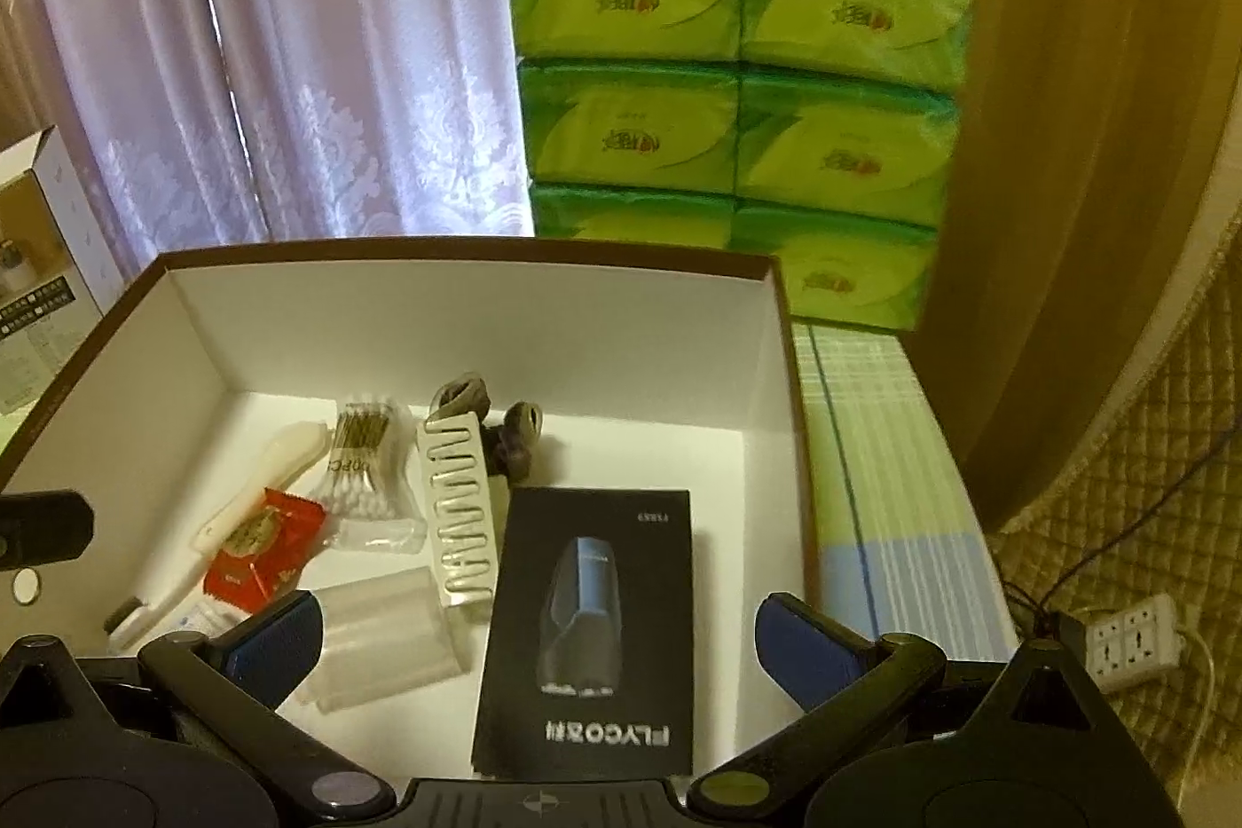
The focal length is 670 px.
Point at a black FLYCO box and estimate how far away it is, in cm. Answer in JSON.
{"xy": [587, 679], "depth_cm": 23.2}
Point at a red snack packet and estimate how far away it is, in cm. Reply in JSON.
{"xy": [263, 559], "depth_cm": 30.5}
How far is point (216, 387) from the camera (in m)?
0.407
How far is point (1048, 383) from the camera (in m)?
0.608
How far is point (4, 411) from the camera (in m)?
0.432
